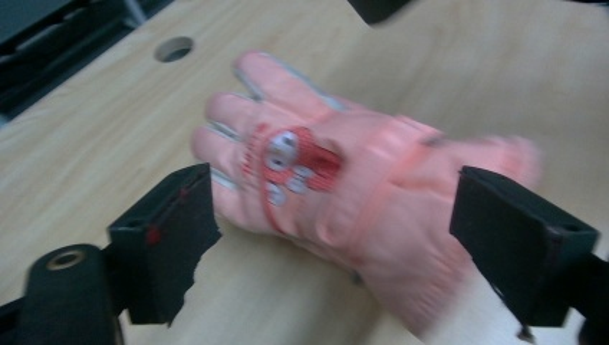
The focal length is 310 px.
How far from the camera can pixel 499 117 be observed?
26.3 cm

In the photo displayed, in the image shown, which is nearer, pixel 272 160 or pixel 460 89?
pixel 272 160

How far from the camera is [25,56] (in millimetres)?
1487

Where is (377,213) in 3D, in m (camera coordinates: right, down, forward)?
(0.032, 0.018, 0.137)

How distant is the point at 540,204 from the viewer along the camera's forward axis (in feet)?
0.235

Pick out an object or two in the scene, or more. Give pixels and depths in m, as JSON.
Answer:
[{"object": "pink glove", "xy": [345, 194], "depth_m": 0.144}]

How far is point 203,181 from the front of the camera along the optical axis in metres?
0.089

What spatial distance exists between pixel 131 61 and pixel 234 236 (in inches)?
11.03

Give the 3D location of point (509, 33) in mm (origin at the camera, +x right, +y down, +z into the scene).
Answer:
(210, -143, 317)

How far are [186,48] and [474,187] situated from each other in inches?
15.01

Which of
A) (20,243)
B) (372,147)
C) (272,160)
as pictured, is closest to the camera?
(372,147)

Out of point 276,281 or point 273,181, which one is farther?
point 276,281

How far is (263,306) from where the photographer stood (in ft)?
0.672

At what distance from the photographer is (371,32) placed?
0.346m

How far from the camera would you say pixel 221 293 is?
8.36 inches

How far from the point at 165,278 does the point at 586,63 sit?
379 mm

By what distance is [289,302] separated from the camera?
204mm

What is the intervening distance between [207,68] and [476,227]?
33.3 cm
